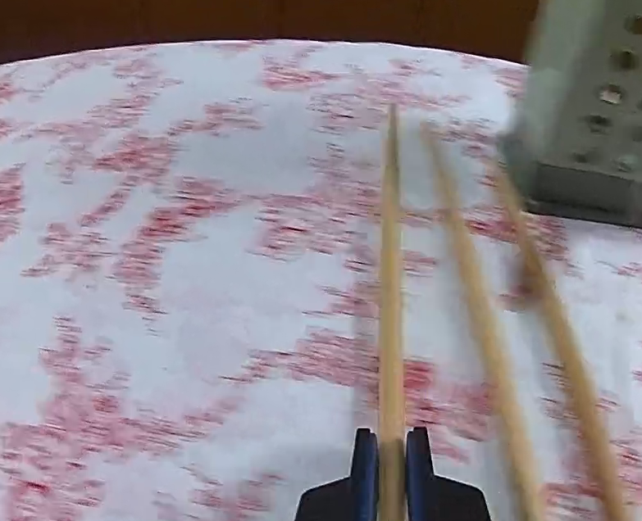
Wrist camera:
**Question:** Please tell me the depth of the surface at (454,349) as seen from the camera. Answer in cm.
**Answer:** Estimated at 14.9 centimetres.

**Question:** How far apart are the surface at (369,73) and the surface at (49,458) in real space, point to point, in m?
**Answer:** Approximately 0.236 metres.

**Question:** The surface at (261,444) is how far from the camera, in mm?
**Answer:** 128 millimetres.

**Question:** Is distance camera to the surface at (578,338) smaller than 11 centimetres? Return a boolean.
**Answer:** False

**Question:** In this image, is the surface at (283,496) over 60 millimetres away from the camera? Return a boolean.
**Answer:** True

